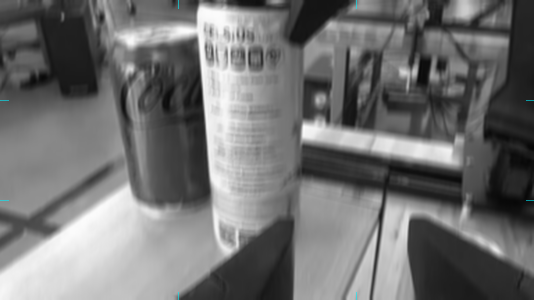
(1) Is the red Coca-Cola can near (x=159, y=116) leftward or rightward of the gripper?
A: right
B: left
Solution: B
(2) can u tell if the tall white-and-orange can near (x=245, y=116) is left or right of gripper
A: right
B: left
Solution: B
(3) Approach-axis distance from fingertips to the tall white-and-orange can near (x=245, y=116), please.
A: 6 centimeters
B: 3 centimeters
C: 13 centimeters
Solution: C
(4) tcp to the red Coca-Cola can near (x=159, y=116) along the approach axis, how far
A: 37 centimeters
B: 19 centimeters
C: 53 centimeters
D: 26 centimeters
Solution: B
